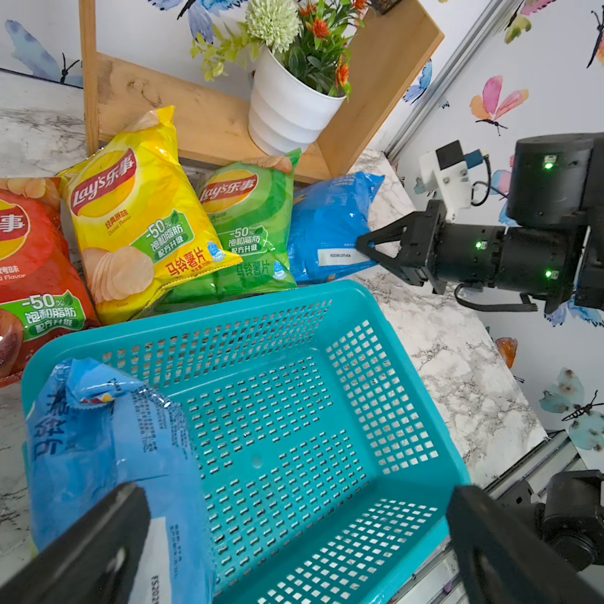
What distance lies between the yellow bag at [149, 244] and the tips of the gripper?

28.7cm

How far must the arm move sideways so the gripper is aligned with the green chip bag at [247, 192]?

5.9cm to the left

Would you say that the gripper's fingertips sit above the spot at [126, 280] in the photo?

No

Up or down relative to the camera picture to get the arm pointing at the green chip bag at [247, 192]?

Up

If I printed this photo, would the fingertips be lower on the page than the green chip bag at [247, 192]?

Yes

